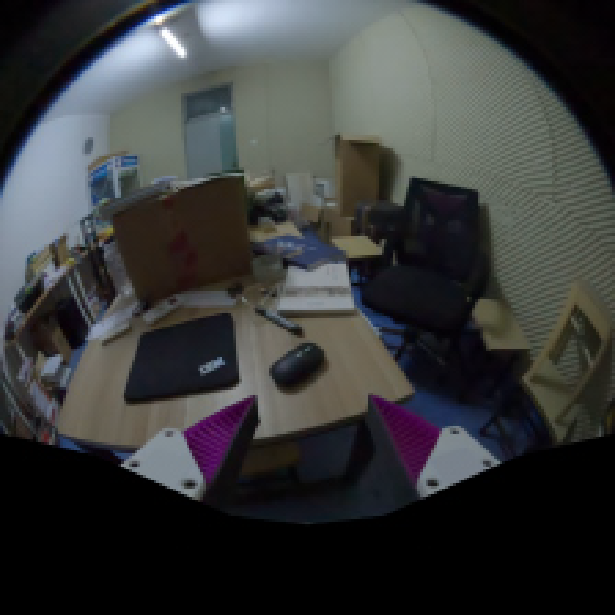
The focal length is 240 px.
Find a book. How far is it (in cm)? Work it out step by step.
Pixel: (328, 289)
Opposite edges: (280, 292), (351, 287)
Span in pixels = √((351 - 280)² + (292 - 287)²) = 71 px
Actual span ≈ 17.7 cm
Depth = focal length · actual span / span in pixels = 240 · 17.7 / 71 = 59.8 cm
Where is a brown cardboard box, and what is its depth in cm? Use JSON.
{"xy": [196, 234], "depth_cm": 60.7}
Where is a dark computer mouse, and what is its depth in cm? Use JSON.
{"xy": [300, 363], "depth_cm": 37.9}
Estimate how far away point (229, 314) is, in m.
0.538
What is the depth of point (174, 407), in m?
0.339
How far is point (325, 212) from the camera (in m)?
2.491
